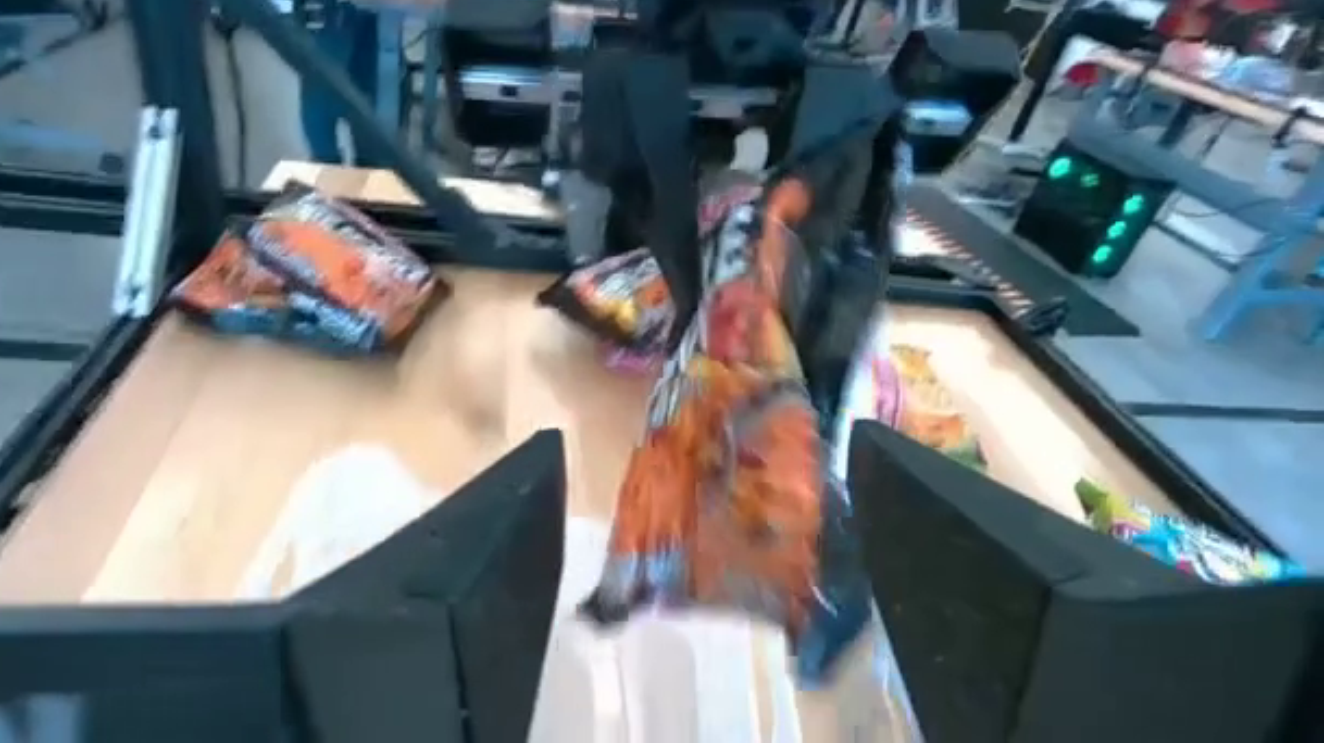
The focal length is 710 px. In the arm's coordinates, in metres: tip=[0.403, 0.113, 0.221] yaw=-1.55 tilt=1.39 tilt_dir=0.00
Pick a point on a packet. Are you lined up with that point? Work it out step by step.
Packet: pixel (733, 431)
Going straight down, the gripper lands at: (660, 601)
Offset right in the image ≈ 0.012 m
Offset up in the image ≈ 0.027 m
Image right, in the arm's axes = (cos(yaw), sin(yaw)) = (cos(-1.55), sin(-1.55)) = (0.021, -1.000)
Image up, in the arm's axes = (-sin(yaw), cos(yaw)) = (1.000, 0.021)
Move = offset right × image right + offset up × image up = 0.012 × (0.021, -1.000) + 0.027 × (1.000, 0.021) = (0.027, -0.011) m
Goal = tip + move = (0.403, 0.113) + (0.027, -0.011) = (0.430, 0.102) m
Distance to move = √(0.027² + (-0.011)²) = 0.029 m
Lined up (within 0.02 m)? 0.029 ≥ 0.02, so no
